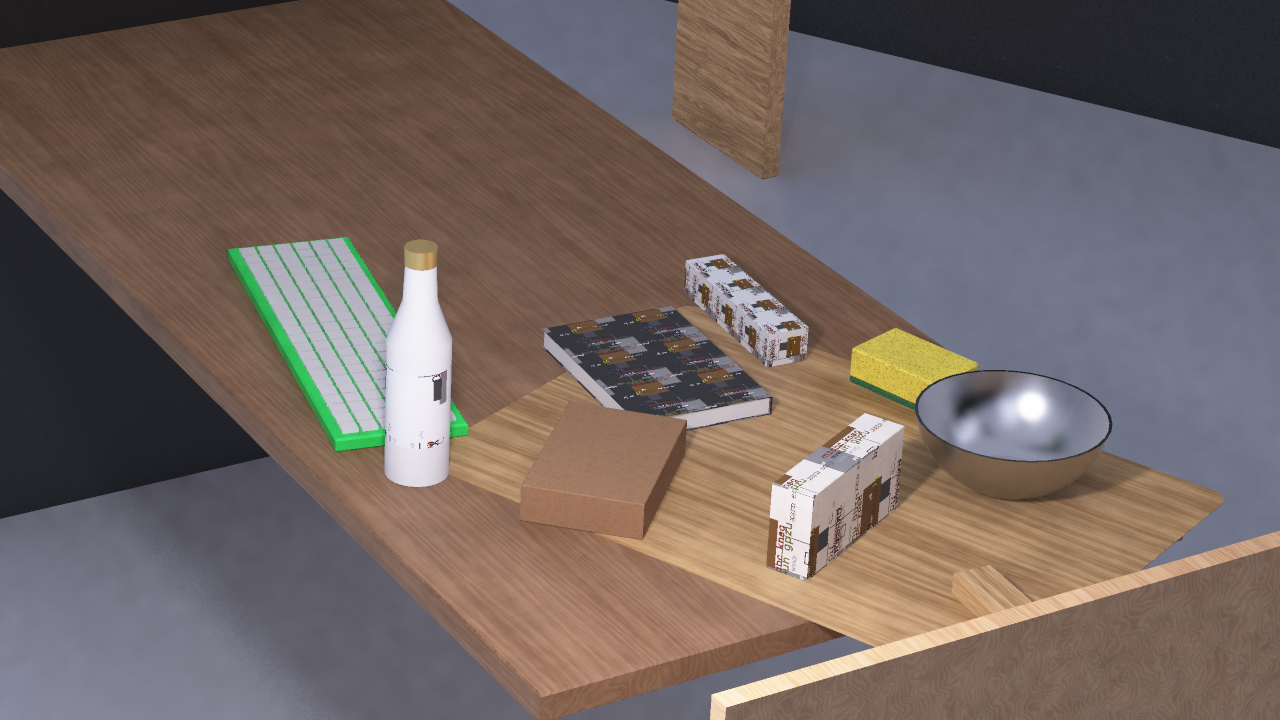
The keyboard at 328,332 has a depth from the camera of 3.38 m.
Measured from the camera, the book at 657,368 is 3.34 m away.
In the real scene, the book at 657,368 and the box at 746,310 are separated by 0.14 m, point to point.
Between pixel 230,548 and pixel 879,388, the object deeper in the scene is pixel 230,548.
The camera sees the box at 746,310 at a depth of 3.42 m.
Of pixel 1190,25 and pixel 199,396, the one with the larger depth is pixel 1190,25.
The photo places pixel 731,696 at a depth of 2.56 m.
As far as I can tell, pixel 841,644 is 4.15 m from the camera.
